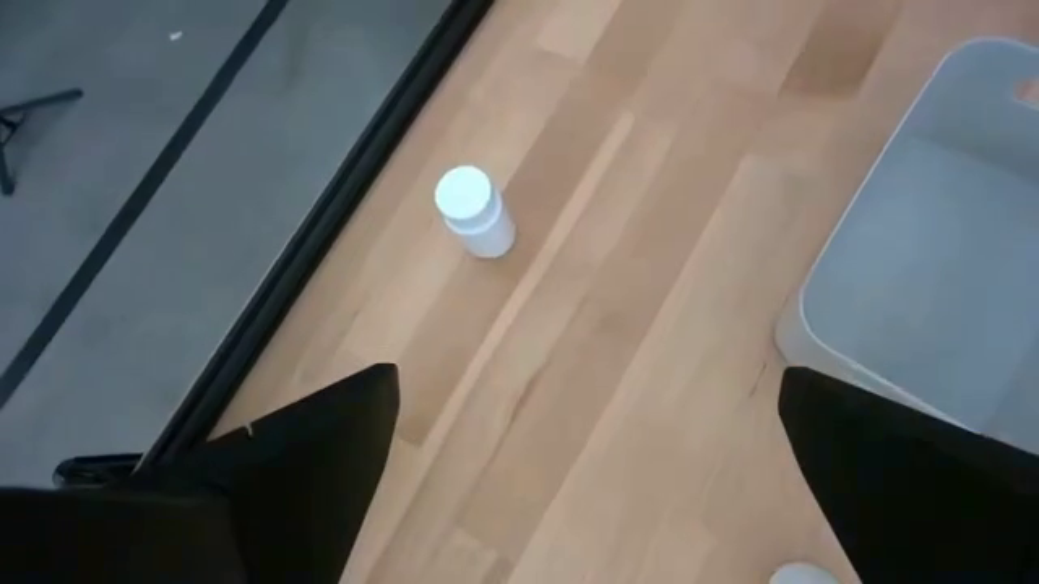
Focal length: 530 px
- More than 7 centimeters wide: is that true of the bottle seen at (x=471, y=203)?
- Nope.
